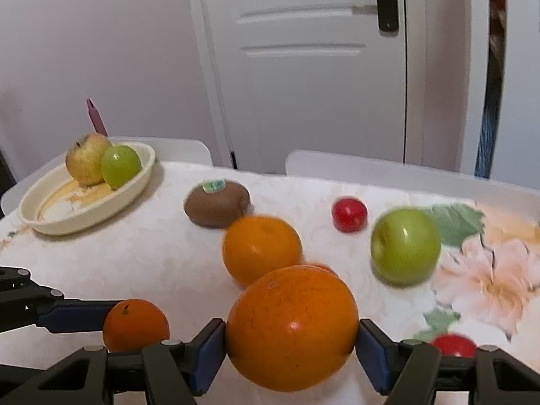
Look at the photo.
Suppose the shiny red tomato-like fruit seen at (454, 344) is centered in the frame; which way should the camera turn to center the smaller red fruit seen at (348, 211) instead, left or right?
Left.
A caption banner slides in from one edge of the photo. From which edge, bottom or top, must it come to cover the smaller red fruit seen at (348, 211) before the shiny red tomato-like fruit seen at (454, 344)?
Top.
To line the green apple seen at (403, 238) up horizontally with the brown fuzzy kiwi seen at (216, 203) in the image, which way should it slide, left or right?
Left.
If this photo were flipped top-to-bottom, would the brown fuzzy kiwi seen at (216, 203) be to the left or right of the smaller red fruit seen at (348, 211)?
Left.
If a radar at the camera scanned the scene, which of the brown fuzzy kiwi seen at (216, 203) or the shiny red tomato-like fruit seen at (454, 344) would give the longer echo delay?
The brown fuzzy kiwi.
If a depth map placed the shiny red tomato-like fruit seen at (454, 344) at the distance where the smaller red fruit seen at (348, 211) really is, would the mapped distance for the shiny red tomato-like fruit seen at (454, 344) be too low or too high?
Too high.
